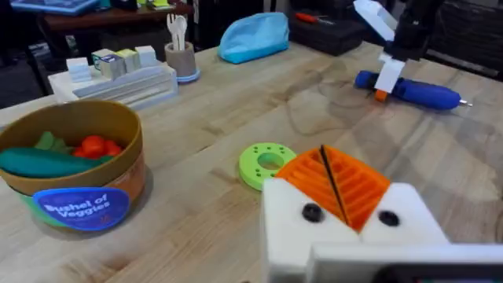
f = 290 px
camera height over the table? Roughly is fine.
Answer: 284 millimetres.
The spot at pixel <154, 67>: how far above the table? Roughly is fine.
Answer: 53 millimetres.
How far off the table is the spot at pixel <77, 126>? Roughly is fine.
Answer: 67 millimetres.
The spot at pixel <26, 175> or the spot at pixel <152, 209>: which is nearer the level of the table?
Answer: The spot at pixel <152, 209>.
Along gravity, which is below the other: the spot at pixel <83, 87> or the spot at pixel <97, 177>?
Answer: The spot at pixel <83, 87>.
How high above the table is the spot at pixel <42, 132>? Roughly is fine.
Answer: 75 millimetres.
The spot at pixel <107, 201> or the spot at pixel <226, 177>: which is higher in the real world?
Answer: The spot at pixel <107, 201>.
